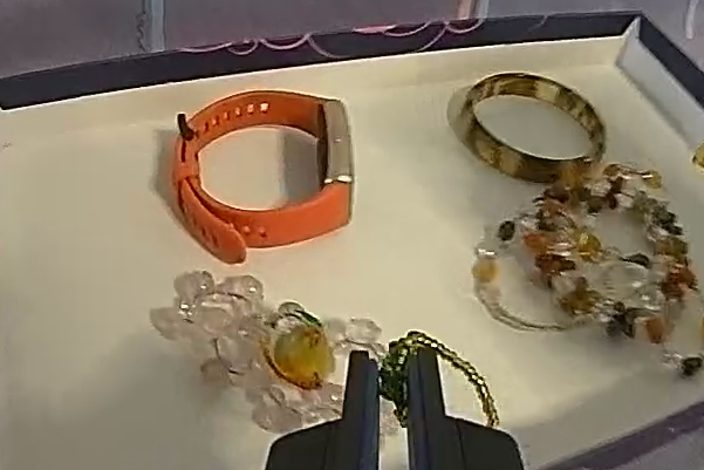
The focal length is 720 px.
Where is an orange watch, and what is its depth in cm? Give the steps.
Position in the image: (226, 230)
Edges: (172, 194), (351, 152)
Apparent size = sqrt((351 - 172)^2 + (194 - 152)^2) = 184 px
Actual size: about 6.0 cm
Depth = focal length * actual size / apparent size = 720 * 6.0 / 184 = 23.5 cm
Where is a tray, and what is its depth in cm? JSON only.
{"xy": [102, 436], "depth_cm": 17.7}
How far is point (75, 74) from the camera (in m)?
0.247
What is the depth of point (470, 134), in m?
0.284
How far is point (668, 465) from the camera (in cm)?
19.5
